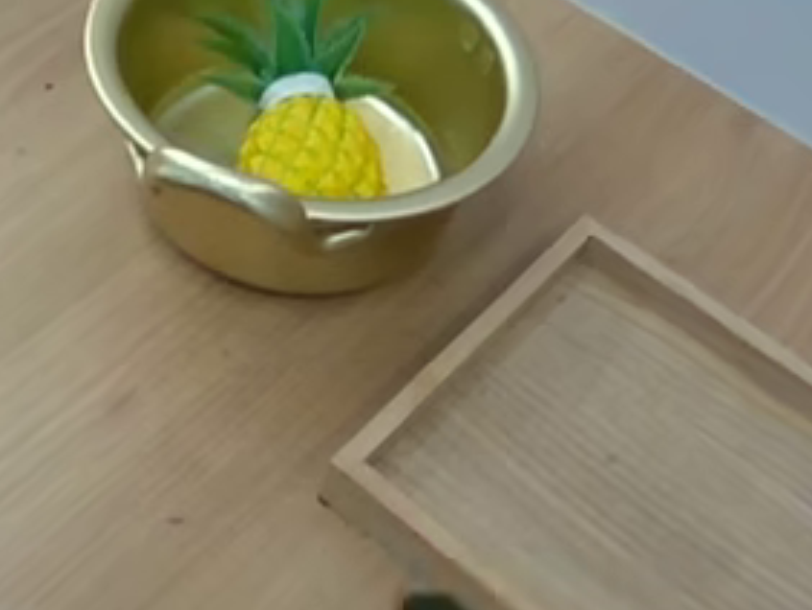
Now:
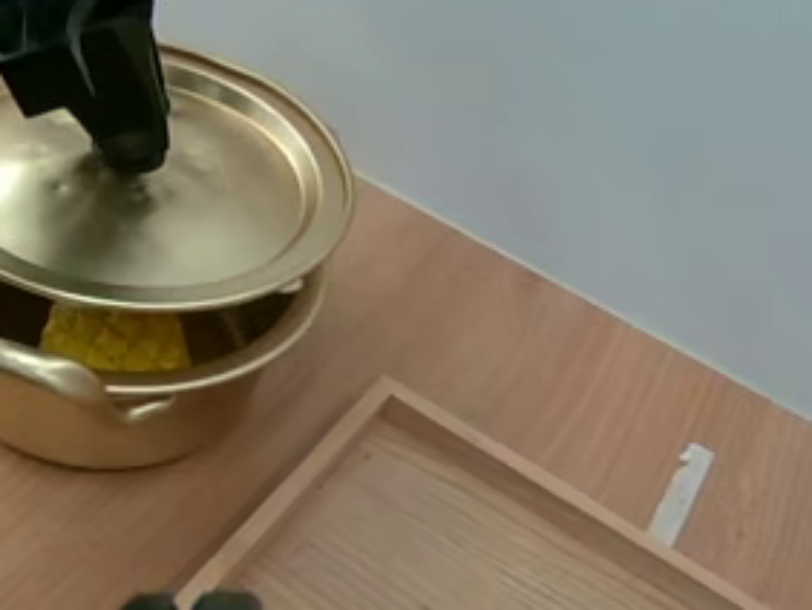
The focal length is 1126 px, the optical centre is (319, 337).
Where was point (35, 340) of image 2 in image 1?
[234, 161]
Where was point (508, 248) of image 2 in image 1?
[724, 83]
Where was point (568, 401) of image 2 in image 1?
[779, 252]
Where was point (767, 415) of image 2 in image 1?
out of view
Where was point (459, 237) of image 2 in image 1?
[671, 69]
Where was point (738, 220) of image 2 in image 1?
out of view
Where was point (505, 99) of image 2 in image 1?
out of view
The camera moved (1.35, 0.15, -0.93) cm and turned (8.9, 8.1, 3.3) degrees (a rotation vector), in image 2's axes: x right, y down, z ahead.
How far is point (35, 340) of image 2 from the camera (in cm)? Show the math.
Match in image 1: (234, 161)
Lens distortion: small
With the camera's turn undone = (234, 161) rotated by (-8.9, -8.1, -3.3) degrees = (68, 346)
Shift in x = 68 − 35 = 33 px
Pixels from centre = 68 − 319 = -251 px
Depth = (focal length × move right − pixels from centre × move ahead) / shift = (1126 × 1.35 − (-251) × (-0.93)) / 33 = (1520.1 − 233.43) / 33 = 1286.67 / 33 = 39.0 cm
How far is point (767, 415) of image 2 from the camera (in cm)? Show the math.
Match in image 1: out of view, so can't triangulate
Estimated depth ≈ 53.2 cm
